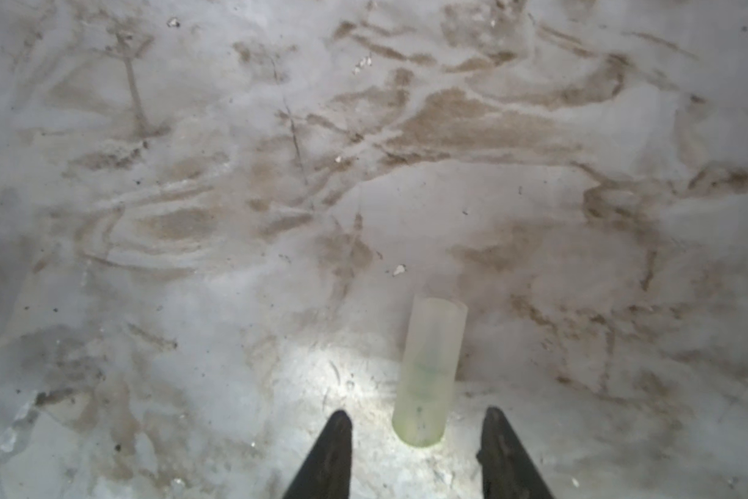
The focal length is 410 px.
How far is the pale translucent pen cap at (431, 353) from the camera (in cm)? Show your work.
Real size ≈ 4.3 cm
Opposite edges: (415, 447), (441, 298)
Size in the image = √((441 − 415)² + (447 − 298)²) = 151 px
Distance from the camera = focal length × real size ÷ size in the image = 410 × 4.3 ÷ 151 = 11.7 cm
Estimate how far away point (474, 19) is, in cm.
11.9
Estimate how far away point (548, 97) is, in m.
0.117
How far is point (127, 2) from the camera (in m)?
0.133
